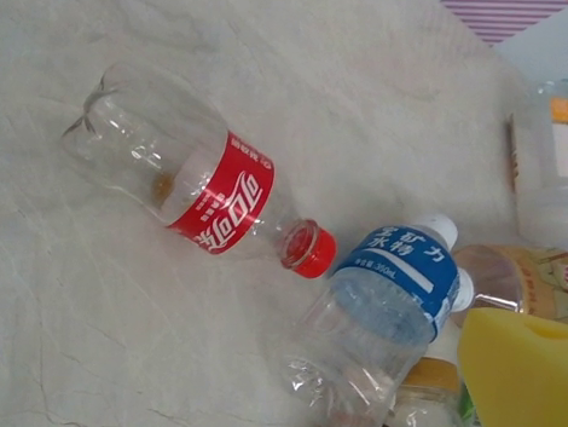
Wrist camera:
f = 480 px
Query: Which way should the camera pan to push the blue-labelled bottle at <384, 317> further from the centre of the view, left or right?
Result: left
Query: Which way, left or right in the camera's view, would the blue-labelled bottle at <384, 317> move if kicked on the side turned away from the red label at <227, 195>?
Result: left
